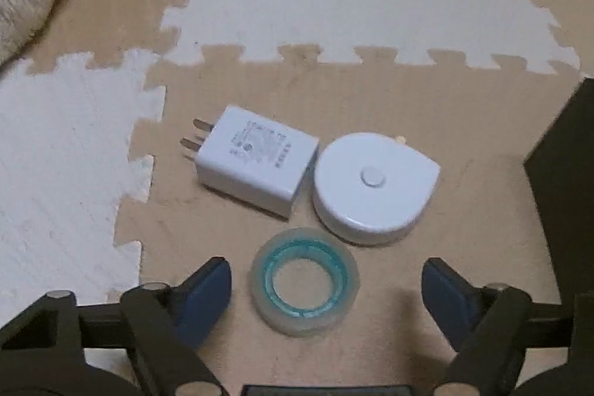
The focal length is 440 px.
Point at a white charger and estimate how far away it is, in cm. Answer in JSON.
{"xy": [251, 158], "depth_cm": 18.7}
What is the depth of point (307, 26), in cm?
27.0
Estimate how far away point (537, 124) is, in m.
0.245
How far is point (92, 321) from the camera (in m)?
0.088
